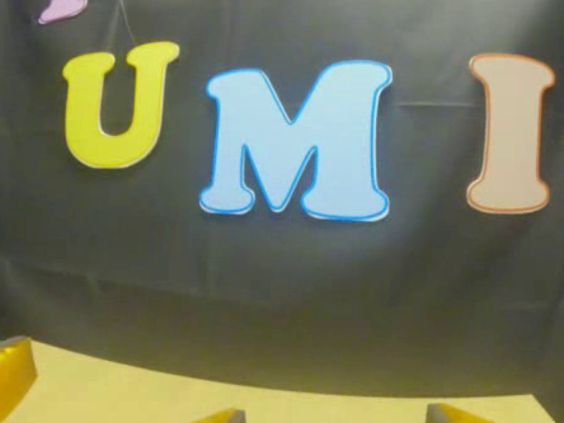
farther from viewpoint pixel x=173, y=132 vs pixel x=549, y=62: pixel x=173, y=132
farther from viewpoint pixel x=377, y=356 vs pixel x=80, y=349: pixel x=80, y=349
farther from viewpoint pixel x=169, y=173 vs pixel x=485, y=14: pixel x=169, y=173
